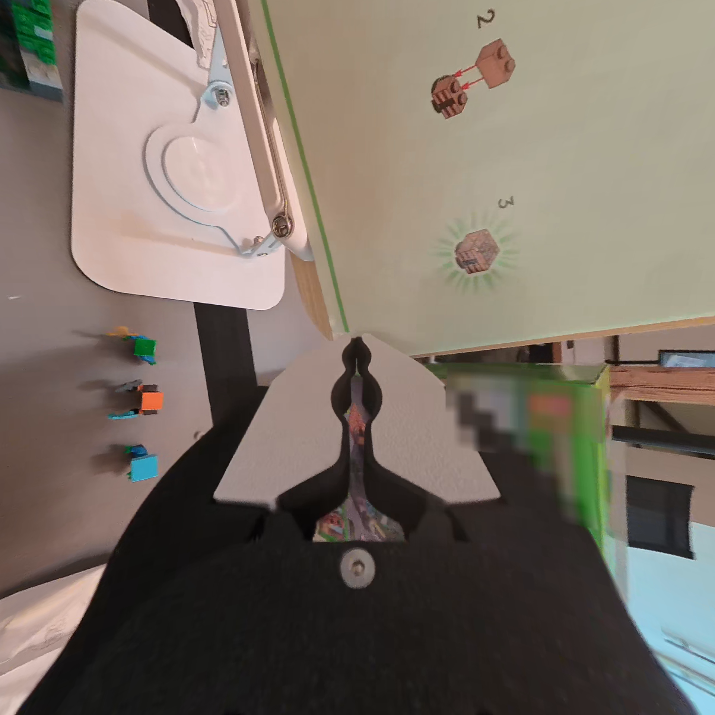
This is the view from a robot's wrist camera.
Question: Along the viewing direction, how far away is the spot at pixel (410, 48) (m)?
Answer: 0.113 m.

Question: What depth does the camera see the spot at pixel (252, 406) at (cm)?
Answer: 8.8 cm.

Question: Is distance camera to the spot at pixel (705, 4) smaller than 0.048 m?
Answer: No.

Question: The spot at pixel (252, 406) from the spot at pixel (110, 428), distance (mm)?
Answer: 219 mm.

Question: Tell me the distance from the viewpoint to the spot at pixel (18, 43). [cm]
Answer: 19.9 cm.

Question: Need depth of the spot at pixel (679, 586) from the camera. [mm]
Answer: 3203 mm.

